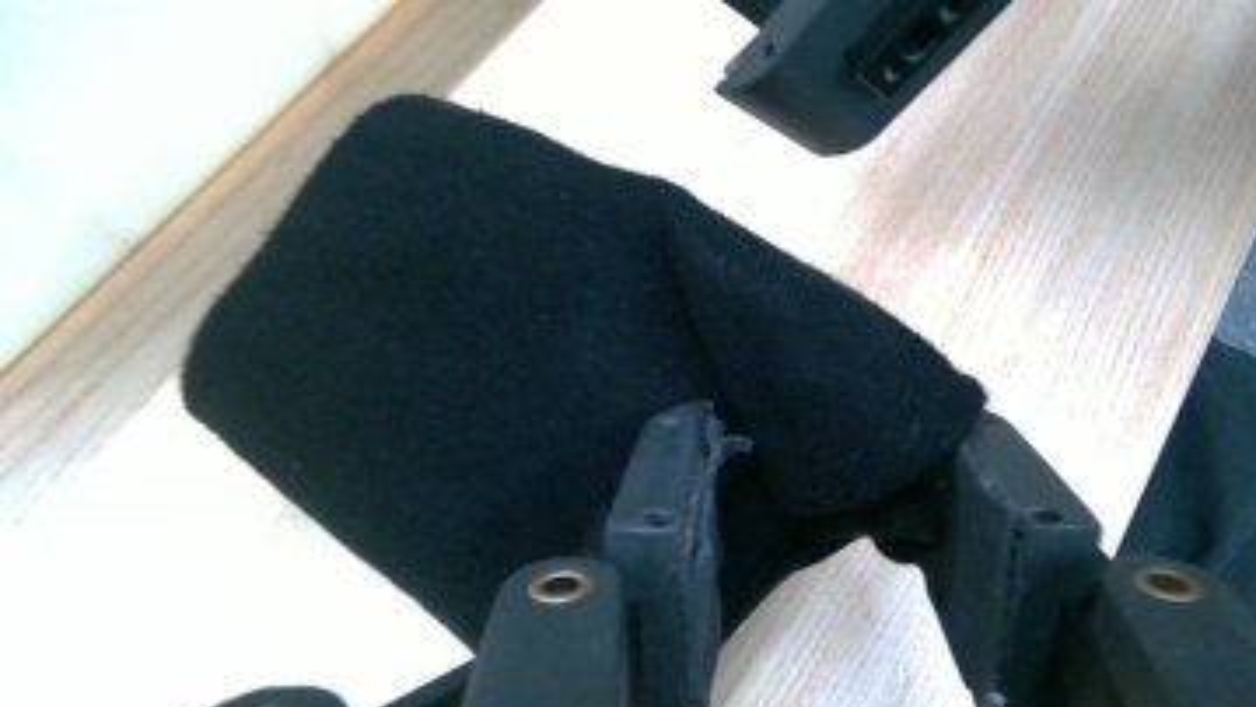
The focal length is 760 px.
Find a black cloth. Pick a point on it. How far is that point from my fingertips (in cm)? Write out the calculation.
Where the fingertips would meet: pixel (806, 470), depth: about 11.4 cm
Black cloth: pixel (491, 299), depth: about 9.2 cm
Ahead = object depth - fingertip depth = 9.2 - 11.4 = -2.2 cm
Right of the fingertips: about -4.0 cm
Down from the fingertips: about -2.2 cm
Total distance = sqrt(ahead^2 + right^2 + down^2) = sqrt((-2.2)^2 + (-4.0)^2 + (-2.2)^2) = 5.1 cm
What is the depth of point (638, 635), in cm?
7.4
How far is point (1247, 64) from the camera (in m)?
0.193
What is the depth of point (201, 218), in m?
0.155
